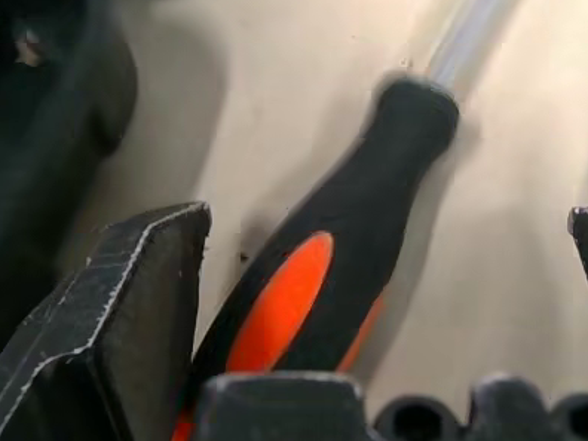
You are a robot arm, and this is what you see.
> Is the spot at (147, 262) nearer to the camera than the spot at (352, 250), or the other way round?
the spot at (147, 262)
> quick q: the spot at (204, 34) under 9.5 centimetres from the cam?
no
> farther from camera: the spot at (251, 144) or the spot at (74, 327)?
the spot at (251, 144)
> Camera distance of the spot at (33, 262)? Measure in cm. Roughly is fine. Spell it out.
ten centimetres
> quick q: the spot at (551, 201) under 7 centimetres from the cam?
no
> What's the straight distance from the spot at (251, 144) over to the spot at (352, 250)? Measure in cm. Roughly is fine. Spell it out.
four centimetres
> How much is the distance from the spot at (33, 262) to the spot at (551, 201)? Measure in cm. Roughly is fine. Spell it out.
ten centimetres
